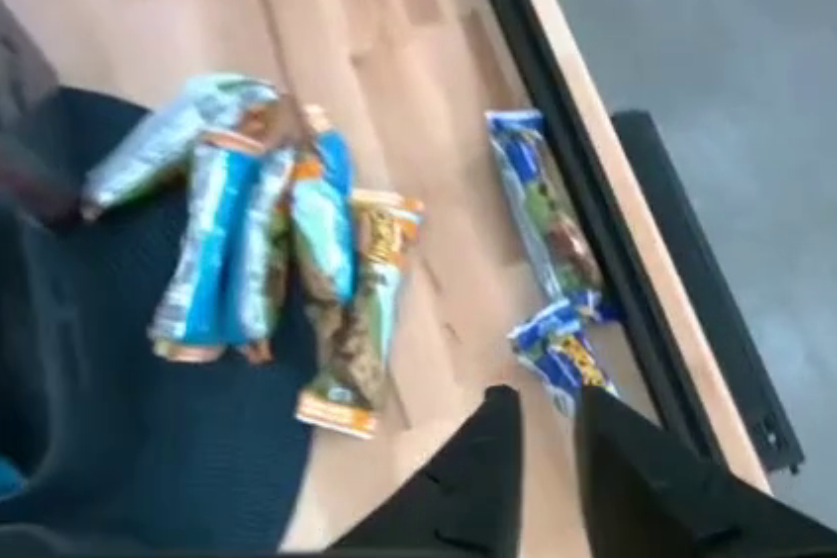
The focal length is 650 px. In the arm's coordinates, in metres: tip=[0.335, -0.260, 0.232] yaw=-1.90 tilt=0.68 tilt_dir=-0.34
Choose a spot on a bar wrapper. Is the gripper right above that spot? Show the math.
Bar wrapper: pixel (341, 396)
Where the gripper would land: (513, 491)
Offset right in the image ≈ -0.088 m
Offset up in the image ≈ 0.045 m
Image right, in the arm's axes = (cos(yaw), sin(yaw)) = (cos(-1.90), sin(-1.90)) = (-0.323, -0.946)
Image up, in the arm's axes = (-sin(yaw), cos(yaw)) = (0.946, -0.323)
Move = offset right * image right + offset up * image up = -0.088 * (-0.323, -0.946) + 0.045 * (0.946, -0.323) = (0.071, 0.069) m
Target = tip + move = (0.335, -0.260) + (0.071, 0.069) = (0.406, -0.191) m
Length of the move = sqrt(0.071^2 + 0.069^2) = 0.099 m
Lined up (within 0.02 m)? 0.099 >= 0.02, so no
